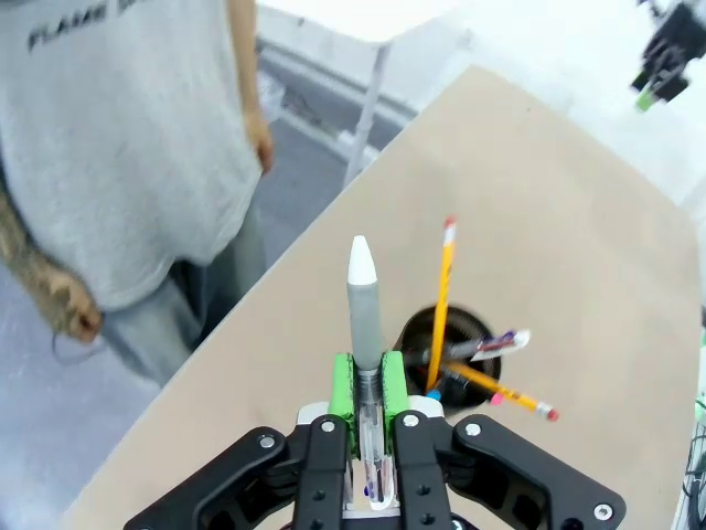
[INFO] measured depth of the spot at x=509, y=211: 50 cm
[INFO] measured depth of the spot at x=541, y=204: 52 cm
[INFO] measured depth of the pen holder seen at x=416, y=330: 29 cm
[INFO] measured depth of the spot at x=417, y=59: 174 cm
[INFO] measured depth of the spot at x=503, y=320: 41 cm
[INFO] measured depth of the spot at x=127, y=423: 106 cm
